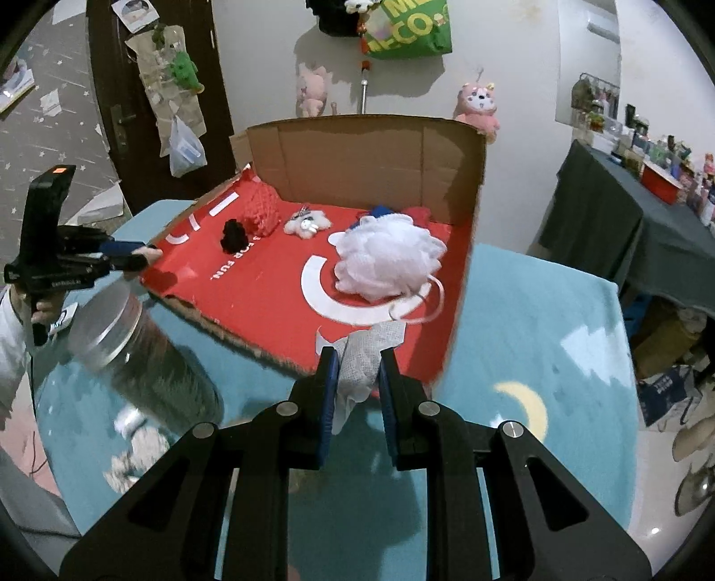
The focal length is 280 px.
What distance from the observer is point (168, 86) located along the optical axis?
87.6 cm

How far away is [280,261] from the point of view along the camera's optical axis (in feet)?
1.039

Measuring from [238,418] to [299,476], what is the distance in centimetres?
6.8

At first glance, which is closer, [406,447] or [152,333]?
[406,447]

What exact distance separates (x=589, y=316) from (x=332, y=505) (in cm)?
30.0

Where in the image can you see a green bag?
(407, 27)

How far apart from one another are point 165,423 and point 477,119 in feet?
3.871

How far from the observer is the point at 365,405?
191mm

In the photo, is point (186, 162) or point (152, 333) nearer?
point (152, 333)

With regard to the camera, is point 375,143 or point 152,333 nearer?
point 152,333

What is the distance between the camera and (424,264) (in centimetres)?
21.6

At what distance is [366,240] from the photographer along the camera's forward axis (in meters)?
0.225

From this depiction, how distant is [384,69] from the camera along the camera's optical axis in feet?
3.005

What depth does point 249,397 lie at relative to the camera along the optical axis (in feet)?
0.656

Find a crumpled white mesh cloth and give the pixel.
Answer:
[364, 357]

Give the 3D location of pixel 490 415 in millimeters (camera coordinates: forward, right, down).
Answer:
(171, 101, 97)

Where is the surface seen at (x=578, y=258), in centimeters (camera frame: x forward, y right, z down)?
(68.6, 73.2, -8.9)

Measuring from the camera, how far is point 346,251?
0.778 ft

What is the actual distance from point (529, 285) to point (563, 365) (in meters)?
0.103
